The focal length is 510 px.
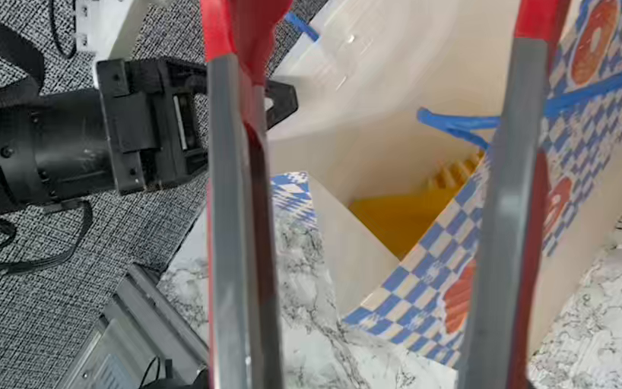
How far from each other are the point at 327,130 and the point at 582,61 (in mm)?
161

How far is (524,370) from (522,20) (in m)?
0.054

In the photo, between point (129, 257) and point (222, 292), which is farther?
point (129, 257)

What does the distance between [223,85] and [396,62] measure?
0.885 ft

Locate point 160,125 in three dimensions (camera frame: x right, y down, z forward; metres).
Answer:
(-0.078, -0.036, 0.280)

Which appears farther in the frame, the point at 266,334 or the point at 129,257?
the point at 129,257

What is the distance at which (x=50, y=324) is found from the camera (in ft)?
2.468

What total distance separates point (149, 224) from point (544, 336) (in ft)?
1.838

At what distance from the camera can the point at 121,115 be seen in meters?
0.267

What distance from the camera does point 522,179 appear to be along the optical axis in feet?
0.263

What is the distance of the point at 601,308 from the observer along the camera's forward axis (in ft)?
1.364

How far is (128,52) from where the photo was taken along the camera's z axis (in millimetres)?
310

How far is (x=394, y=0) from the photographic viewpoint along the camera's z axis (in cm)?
32.9

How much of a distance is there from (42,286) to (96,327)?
10.3cm

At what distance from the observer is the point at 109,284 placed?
786mm

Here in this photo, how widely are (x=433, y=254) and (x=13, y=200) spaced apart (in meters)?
0.218

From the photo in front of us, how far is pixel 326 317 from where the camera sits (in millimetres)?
571

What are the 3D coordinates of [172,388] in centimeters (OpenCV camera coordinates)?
(-11.9, 15.5, 49.8)

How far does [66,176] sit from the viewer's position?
0.283 metres

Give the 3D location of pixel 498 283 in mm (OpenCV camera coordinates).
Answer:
(29, 12, 79)
